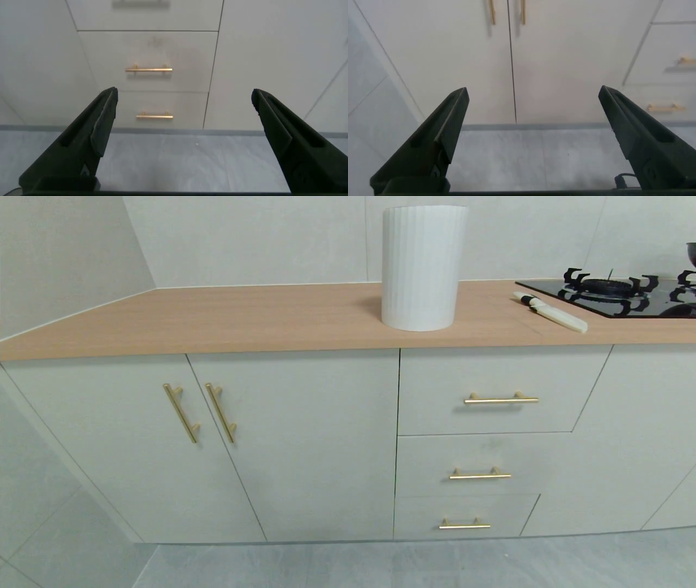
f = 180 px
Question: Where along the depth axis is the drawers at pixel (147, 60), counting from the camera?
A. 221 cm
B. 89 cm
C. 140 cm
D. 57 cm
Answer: D

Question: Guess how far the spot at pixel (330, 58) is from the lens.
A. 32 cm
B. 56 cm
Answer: B

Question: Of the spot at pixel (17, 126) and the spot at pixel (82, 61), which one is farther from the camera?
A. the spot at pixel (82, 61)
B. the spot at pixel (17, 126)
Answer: B

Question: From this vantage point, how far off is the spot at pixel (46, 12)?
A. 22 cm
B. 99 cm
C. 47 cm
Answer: C

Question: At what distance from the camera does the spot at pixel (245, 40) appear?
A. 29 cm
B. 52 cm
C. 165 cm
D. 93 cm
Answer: B

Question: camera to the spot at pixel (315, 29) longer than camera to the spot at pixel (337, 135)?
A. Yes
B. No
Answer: B

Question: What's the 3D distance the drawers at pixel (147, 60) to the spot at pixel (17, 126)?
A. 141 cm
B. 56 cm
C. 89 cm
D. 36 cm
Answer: C

